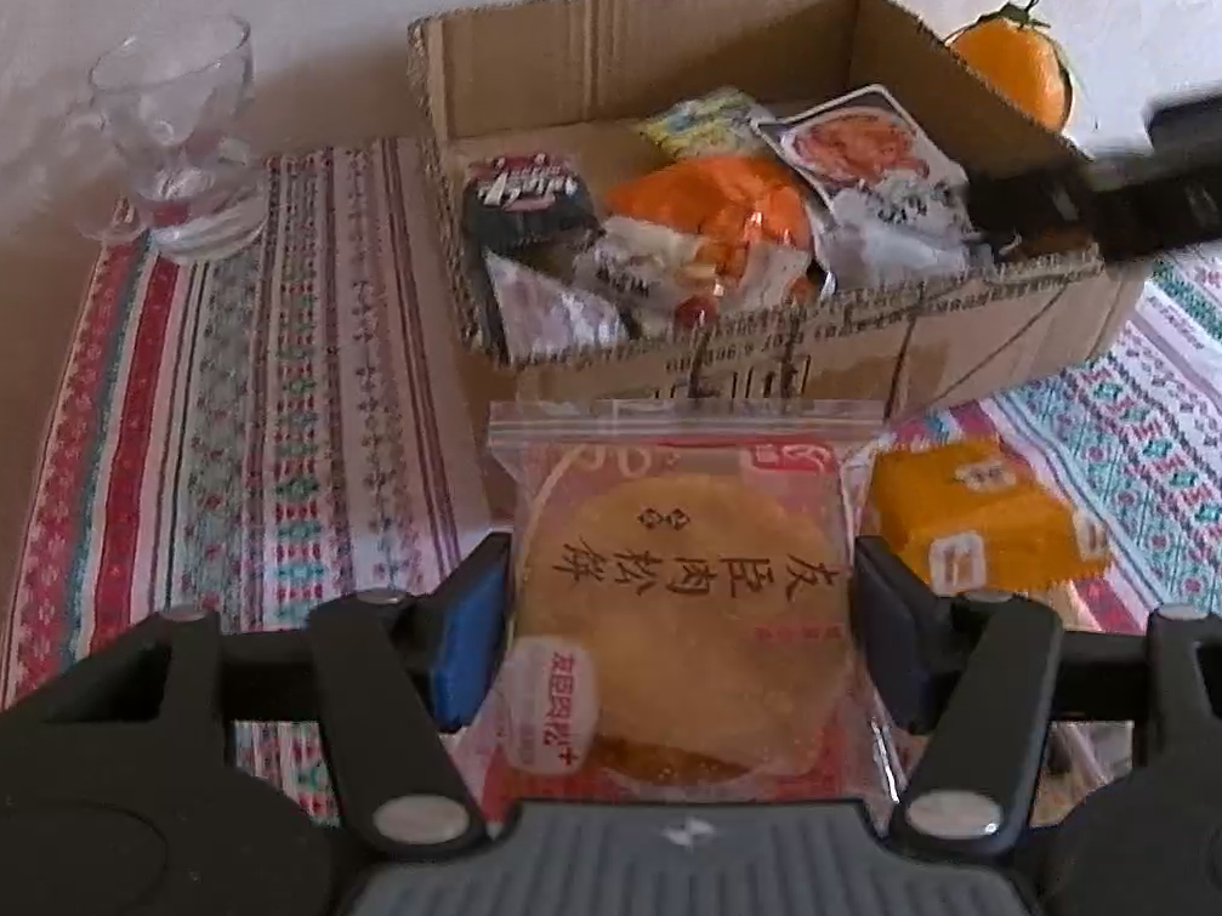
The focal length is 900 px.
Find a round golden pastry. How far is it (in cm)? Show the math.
Location: (700, 595)
Edge pixels: (517, 620), (845, 620)
Size in the image = 845 − 517 = 328 px
Real size ≈ 4.8 cm
Distance = focal length × real size / size in the image = 900 × 4.8 / 328 = 13.2 cm
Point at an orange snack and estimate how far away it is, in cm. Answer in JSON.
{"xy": [964, 512], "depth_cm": 23.5}
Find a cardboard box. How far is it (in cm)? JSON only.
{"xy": [560, 74], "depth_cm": 44.2}
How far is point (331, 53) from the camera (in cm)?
41.5
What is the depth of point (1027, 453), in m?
0.31
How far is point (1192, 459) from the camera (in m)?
0.31
